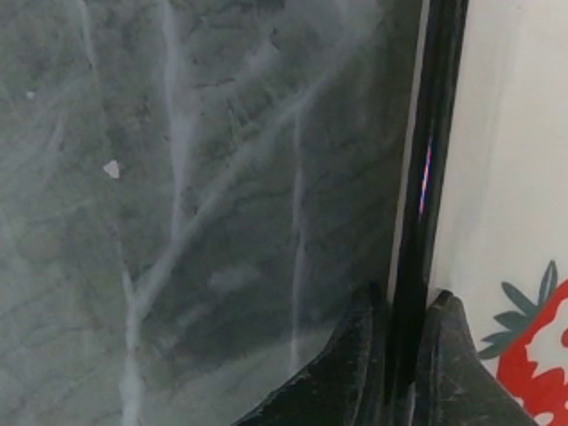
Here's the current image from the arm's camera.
Point (317,101) — depth in millimetres?

132 mm

What's the depth of point (549,83) in this frame in millimetres?

139 mm

Kindly provide the distance between point (225,15) and point (11,268). Give it in millimetres.

52 mm

What's the z-distance of point (11,268) from the camera in millimetres?

132 mm

From where this photo was taken, how far away is point (96,225) in millimetres?

132 mm

Tell me the distance from the camera to point (171,38). Give it in millimetres.

122 mm

dist point (317,101) to point (245,135) in millimetres?

13 mm

Tell me how far into the scene point (245,135) sits, measured from the camera. Give it in millimetres.

132 mm

